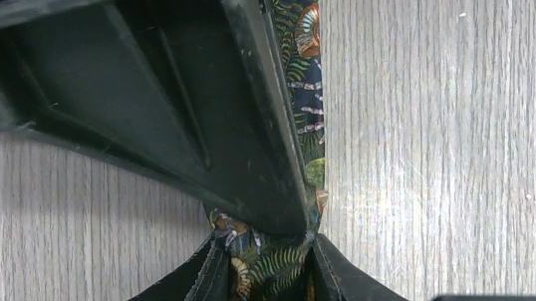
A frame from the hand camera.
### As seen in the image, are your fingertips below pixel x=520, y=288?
no

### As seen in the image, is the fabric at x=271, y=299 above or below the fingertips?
below

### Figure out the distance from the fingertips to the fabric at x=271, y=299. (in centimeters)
~3.1 cm

